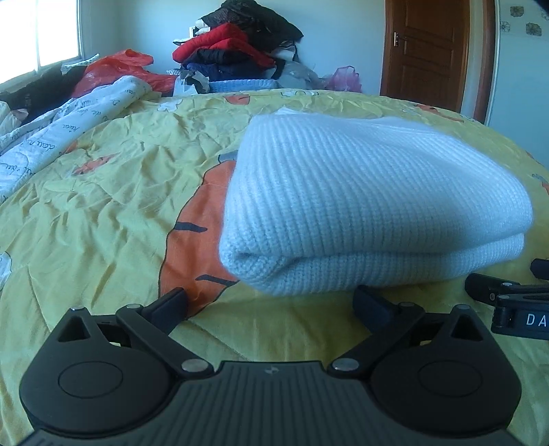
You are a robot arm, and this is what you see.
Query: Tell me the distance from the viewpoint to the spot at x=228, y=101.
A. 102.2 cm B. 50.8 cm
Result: B
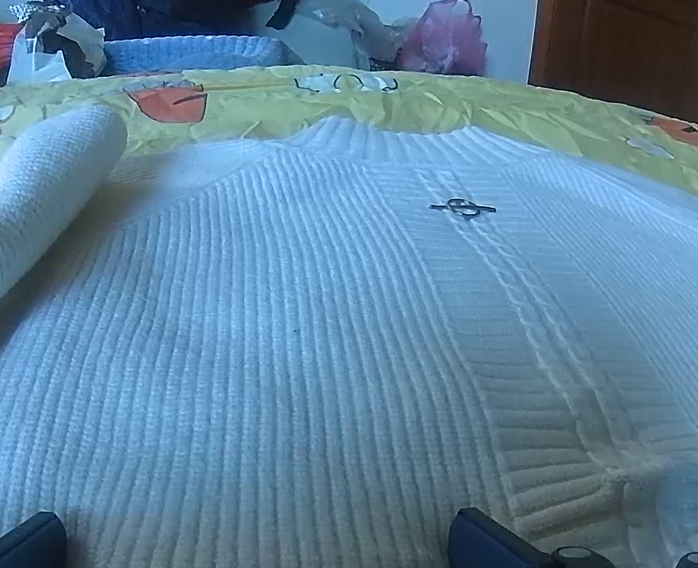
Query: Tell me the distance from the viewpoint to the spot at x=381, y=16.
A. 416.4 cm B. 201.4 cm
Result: B
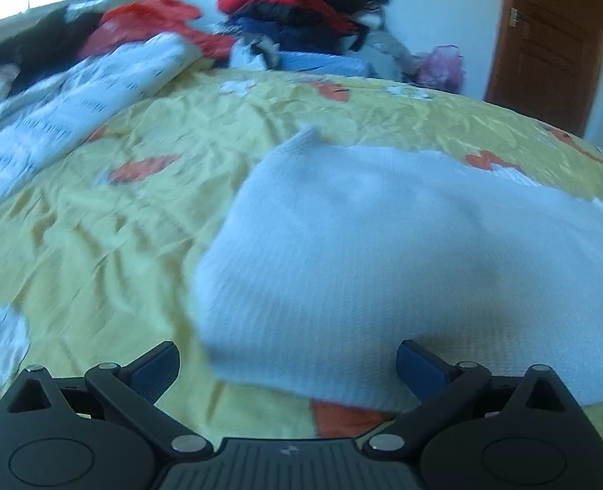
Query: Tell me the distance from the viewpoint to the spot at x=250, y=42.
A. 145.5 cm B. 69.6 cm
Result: B
